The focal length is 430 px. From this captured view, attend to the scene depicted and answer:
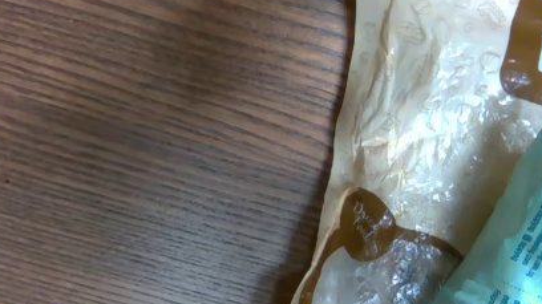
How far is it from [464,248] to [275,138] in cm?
7.0

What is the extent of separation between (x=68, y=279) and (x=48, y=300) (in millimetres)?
15

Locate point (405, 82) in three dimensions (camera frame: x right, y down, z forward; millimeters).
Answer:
(38, -19, 121)

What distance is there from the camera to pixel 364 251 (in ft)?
0.435

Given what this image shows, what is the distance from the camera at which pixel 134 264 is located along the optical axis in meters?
0.170

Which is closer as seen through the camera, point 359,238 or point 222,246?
point 359,238

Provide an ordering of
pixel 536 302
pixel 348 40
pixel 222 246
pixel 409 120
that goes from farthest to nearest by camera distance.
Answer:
1. pixel 222 246
2. pixel 348 40
3. pixel 409 120
4. pixel 536 302

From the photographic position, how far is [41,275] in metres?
0.174

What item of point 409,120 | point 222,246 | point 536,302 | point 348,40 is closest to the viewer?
point 536,302

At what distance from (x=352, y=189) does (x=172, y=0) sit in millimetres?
83

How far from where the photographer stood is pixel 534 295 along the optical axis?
0.321 ft

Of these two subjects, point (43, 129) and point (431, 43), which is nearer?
point (431, 43)

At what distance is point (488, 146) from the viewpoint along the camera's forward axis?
0.117 m

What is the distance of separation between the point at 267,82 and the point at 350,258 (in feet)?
0.210

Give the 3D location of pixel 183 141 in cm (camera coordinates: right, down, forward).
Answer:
(-3.1, -0.4, 15.4)

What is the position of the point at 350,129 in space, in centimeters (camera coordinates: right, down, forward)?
(2.5, -0.7, 13.6)

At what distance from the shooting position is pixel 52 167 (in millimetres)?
160

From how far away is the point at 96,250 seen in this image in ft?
0.555

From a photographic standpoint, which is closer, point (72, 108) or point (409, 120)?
point (409, 120)

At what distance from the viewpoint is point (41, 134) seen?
0.157m

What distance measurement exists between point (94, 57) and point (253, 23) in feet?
0.179

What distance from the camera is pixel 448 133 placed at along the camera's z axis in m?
0.119

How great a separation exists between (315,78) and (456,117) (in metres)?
0.048
